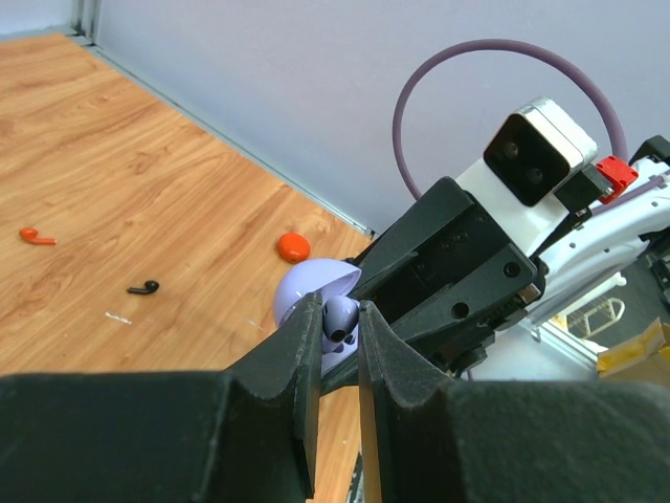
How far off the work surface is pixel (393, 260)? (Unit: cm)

29.0 cm.

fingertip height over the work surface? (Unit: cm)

30.1 cm.

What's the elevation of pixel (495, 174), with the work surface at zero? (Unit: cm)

33.6 cm.

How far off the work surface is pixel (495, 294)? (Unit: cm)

30.6 cm.

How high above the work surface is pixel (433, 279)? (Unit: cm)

28.1 cm.

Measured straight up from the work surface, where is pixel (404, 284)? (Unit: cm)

26.8 cm.

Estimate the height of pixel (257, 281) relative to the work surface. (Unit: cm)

0.0 cm.

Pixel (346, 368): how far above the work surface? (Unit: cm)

26.9 cm.

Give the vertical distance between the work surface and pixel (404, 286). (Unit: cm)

26.7 cm.

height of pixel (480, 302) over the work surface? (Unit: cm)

30.0 cm.

